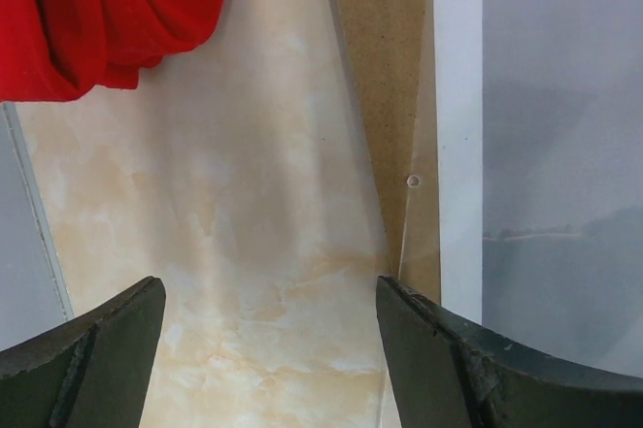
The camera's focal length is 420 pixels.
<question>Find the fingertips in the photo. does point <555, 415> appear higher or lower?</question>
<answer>Point <555, 415> is lower in the photo.</answer>
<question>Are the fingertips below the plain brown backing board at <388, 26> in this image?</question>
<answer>Yep.</answer>
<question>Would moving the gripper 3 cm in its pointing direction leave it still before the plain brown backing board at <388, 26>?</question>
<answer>yep</answer>
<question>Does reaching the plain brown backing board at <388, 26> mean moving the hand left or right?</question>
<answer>For the plain brown backing board at <388, 26>, it's right.</answer>
